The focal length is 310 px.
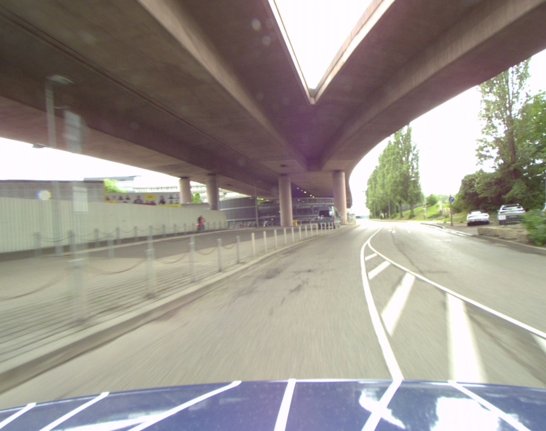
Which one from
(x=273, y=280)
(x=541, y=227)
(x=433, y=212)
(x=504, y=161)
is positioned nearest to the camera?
(x=273, y=280)

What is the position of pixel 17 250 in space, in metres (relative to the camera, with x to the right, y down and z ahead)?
(-11.77, 1.64, 15.27)

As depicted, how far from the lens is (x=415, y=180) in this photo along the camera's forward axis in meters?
72.0

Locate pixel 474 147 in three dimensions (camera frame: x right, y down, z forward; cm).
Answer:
(2427, -817, 3615)

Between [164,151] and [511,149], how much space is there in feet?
130

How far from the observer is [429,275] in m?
7.78

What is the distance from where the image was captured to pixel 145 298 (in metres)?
6.32

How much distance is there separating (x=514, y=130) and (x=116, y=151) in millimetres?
43740

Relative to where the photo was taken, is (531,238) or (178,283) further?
(531,238)

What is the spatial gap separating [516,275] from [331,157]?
3609 cm

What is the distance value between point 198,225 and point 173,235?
322cm

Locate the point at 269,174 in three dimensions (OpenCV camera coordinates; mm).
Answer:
(-383, -8971, 68313)

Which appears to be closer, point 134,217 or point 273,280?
point 273,280

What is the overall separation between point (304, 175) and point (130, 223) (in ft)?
129

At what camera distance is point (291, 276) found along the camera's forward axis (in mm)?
8467

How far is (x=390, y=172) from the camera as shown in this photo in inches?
2932

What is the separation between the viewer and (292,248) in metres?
15.8

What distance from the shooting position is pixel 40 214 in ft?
54.3

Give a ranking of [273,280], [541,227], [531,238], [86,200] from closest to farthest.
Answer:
1. [273,280]
2. [541,227]
3. [531,238]
4. [86,200]

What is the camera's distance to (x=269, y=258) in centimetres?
1217

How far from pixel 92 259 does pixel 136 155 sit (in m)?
26.8

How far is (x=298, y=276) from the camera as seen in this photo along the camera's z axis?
29.9 feet

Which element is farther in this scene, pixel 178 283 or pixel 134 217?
pixel 134 217
